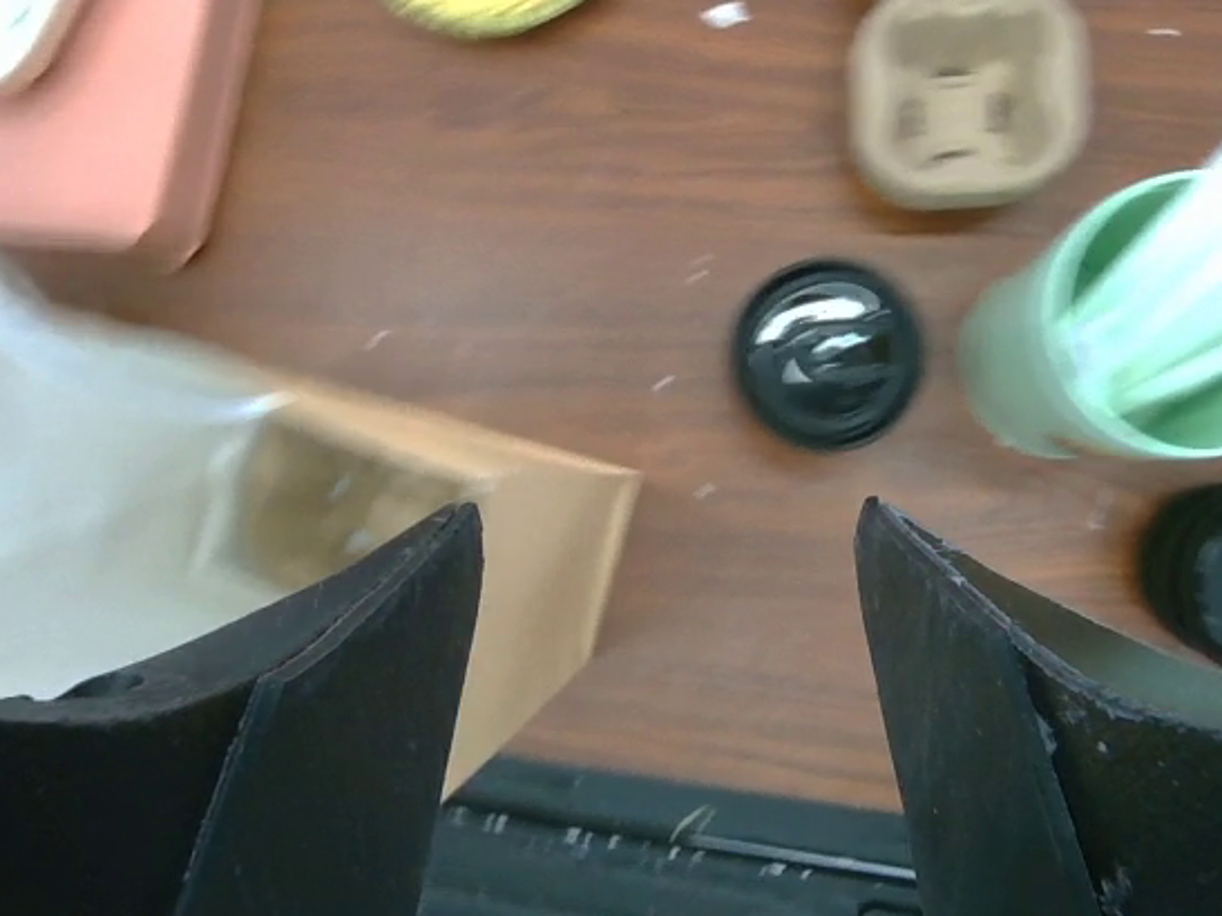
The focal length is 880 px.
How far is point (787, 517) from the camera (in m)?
0.49
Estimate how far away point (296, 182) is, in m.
0.53
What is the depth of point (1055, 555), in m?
0.47
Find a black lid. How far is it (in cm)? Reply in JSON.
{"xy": [827, 351], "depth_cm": 39.0}
